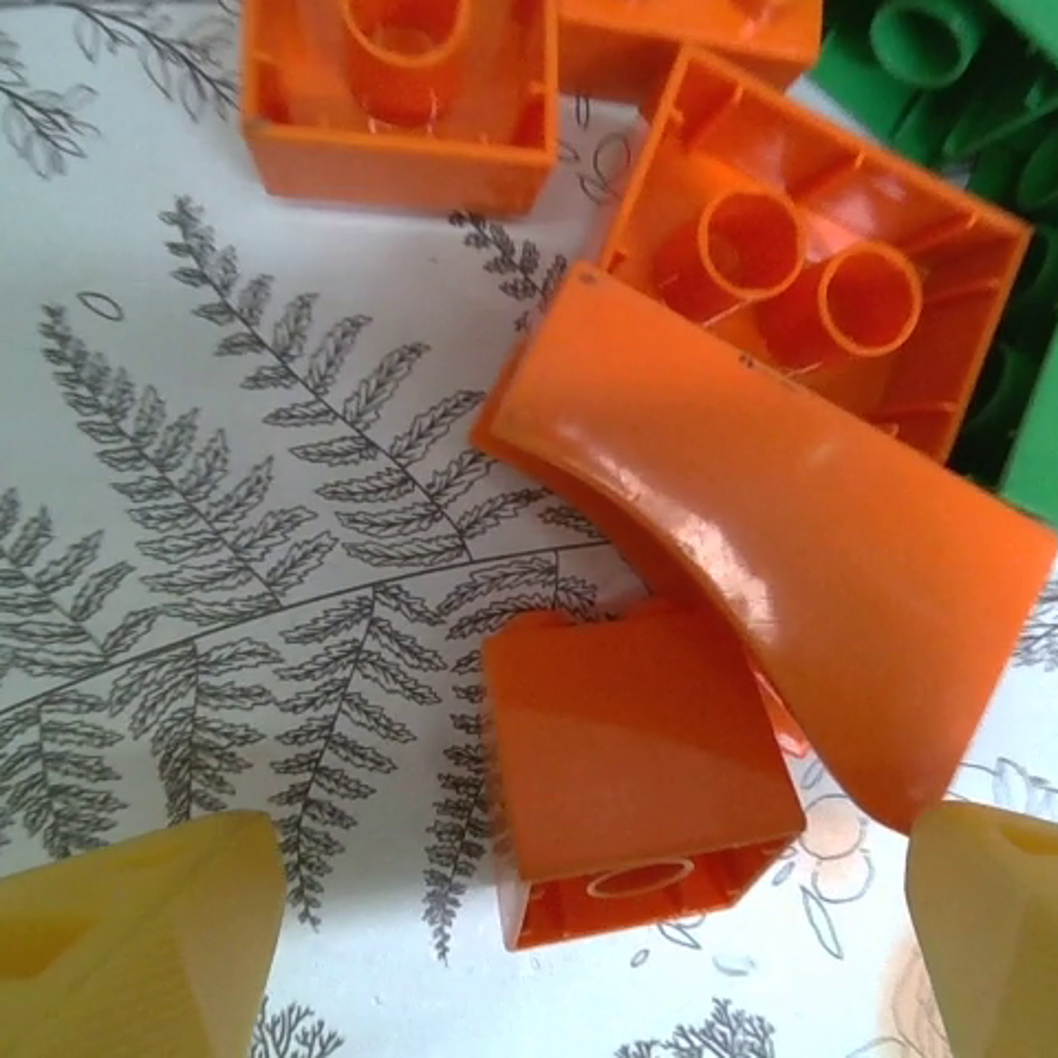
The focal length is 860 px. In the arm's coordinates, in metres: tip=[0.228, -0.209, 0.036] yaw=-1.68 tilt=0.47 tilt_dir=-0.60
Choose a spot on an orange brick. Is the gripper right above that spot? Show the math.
Orange brick: at (629, 770)
Spot straight below the gripper: (595, 844)
Offset right in the picture ≈ 0.004 m
Offset up in the picture ≈ 0.008 m
Picture right, in the arm's axes = (cos(yaw), sin(yaw)) = (cos(-1.68), sin(-1.68)) = (-0.109, -0.994)
Picture up, in the arm's axes = (-sin(yaw), cos(yaw)) = (0.994, -0.109)
Move = offset right * picture right + offset up * picture up = 0.004 * (-0.109, -0.994) + 0.008 * (0.994, -0.109) = (0.008, -0.005) m
Goal = tip + move = (0.228, -0.209) + (0.008, -0.005) = (0.236, -0.214) m
Length of the move = sqrt(0.008^2 + (-0.005)^2) = 0.009 m
Lined up (within 0.02 m)? 0.009 < 0.02, so yes
